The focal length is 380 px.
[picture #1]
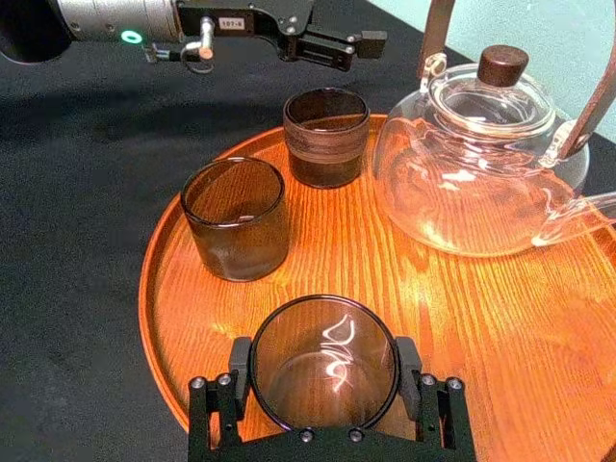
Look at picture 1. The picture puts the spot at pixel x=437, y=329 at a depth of 0.23 meters.
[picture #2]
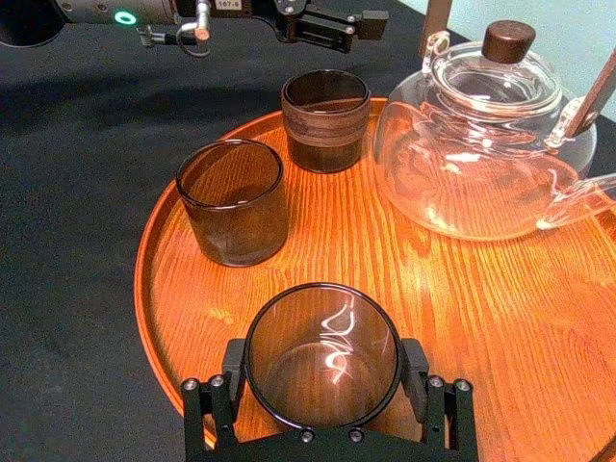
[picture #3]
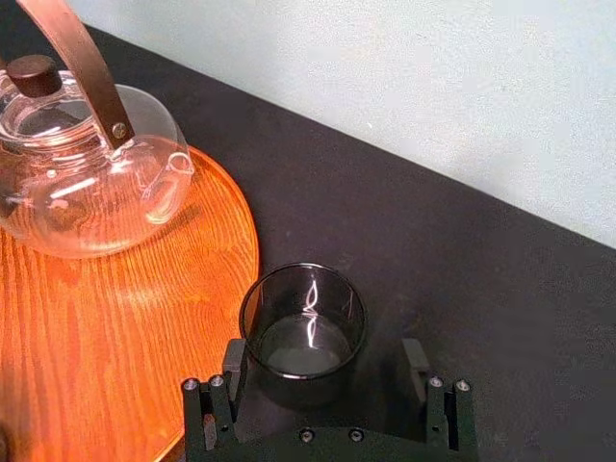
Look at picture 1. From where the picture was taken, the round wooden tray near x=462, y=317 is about 0.24 meters away.
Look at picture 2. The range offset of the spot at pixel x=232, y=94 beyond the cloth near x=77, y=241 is 0.14 meters.
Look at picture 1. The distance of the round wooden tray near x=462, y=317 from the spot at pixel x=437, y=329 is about 0.02 meters.
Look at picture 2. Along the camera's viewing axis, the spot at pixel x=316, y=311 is 0.19 meters out.
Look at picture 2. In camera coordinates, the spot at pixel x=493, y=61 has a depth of 0.22 meters.
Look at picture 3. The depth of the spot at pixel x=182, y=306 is 0.26 meters.
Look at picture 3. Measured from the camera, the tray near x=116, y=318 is 0.25 meters away.
